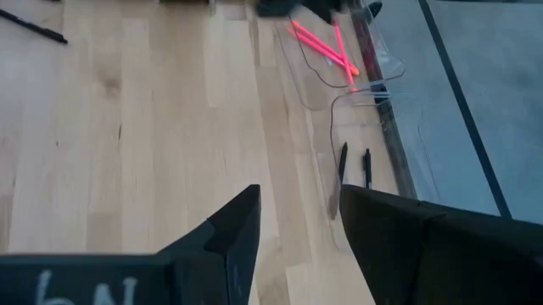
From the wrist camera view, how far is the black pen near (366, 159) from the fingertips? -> 17.7 in
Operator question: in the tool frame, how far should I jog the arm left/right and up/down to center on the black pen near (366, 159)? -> right by 6.7 in, down by 5.7 in
